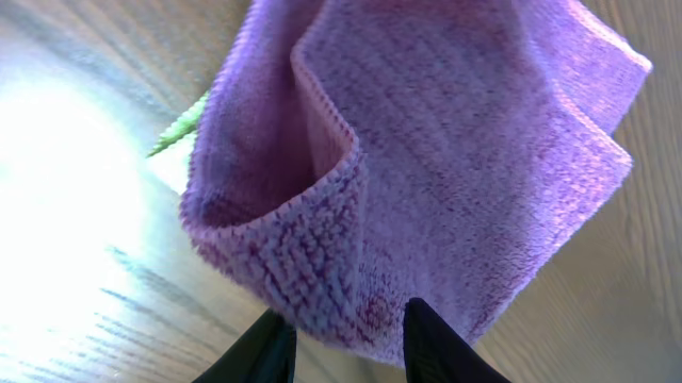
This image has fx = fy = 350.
Q: Camera distance of the spot at <180, 231> in centimeters? Number only.
A: 16.8
Q: The spot at <631, 309> vs the spot at <568, 265>: is the first one nearer the camera? Reply YES or NO.
A: NO
Q: Depth estimate for the spot at <665, 245>, please. Give it in centimeters. Number only.
A: 36.8
Q: How far is the spot at <617, 216> from me, looking through this camera in centimeters? Number only.
A: 31.5
Q: What is the depth value of the spot at <109, 185> in centimeters? Number only.
A: 15.1
Q: Can you estimate how far the spot at <665, 245> is from the spot at <180, 231> in centimeters? Number only.
A: 47.1
